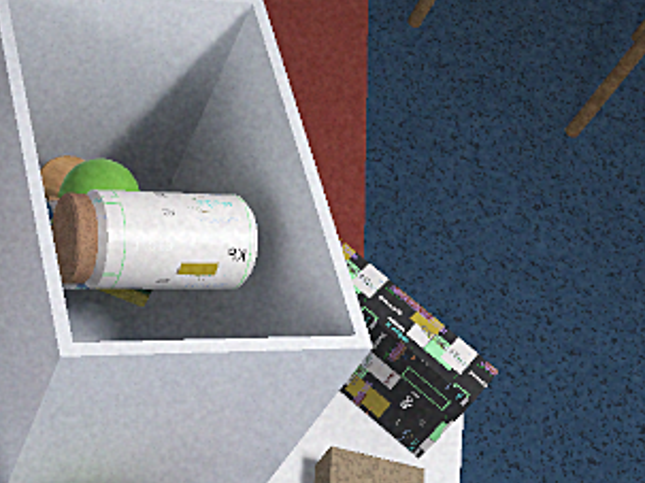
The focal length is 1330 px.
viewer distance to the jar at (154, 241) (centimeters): 86.5
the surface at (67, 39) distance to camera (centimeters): 95.3
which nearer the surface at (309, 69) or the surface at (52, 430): surface at (52, 430)
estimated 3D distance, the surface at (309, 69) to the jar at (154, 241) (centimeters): 46.8
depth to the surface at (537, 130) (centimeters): 268.7
